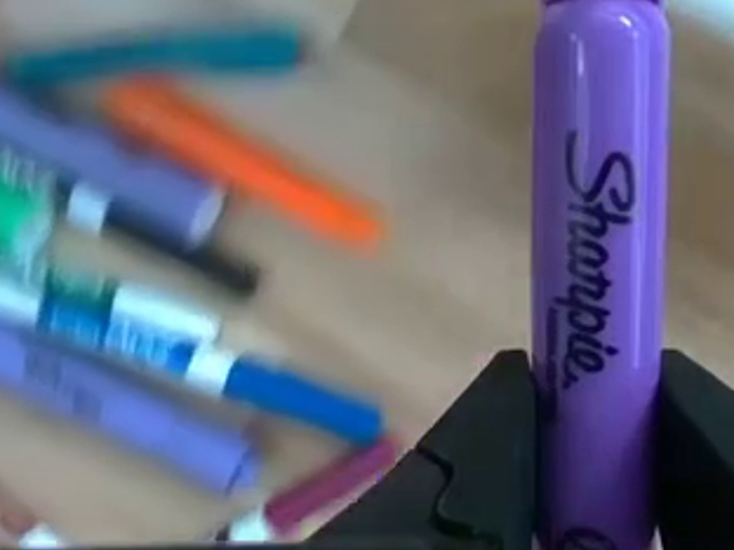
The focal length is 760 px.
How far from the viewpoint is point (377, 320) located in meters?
0.236

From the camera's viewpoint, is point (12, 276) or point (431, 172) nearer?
point (431, 172)

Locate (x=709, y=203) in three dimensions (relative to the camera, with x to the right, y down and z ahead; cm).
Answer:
(9.8, -2.1, 20.5)

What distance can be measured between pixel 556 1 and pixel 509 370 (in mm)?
45

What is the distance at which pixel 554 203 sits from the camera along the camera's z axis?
0.084m

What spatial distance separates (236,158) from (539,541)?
0.167m

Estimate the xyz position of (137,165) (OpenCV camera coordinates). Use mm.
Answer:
(-63, -32, 233)

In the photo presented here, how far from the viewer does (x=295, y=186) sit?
0.750ft

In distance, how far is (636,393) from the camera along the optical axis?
83 mm

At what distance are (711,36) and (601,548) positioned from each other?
6.46 inches

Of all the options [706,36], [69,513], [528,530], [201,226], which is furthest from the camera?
[69,513]

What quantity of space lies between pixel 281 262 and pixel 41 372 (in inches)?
3.13

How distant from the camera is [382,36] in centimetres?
22.0

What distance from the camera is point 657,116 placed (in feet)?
0.266

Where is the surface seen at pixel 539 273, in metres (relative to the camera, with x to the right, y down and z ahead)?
(0.020, 0.000, 0.086)

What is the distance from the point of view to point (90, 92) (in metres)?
0.243

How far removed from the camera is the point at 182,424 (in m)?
0.248

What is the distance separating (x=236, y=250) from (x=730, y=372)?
153 mm

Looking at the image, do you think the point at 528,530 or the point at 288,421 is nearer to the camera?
the point at 528,530

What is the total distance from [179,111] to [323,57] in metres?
0.045

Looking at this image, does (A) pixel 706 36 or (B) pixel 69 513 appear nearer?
(A) pixel 706 36

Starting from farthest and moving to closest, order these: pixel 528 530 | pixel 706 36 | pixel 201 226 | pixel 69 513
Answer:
pixel 69 513, pixel 201 226, pixel 706 36, pixel 528 530

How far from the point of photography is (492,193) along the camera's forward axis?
8.67 inches
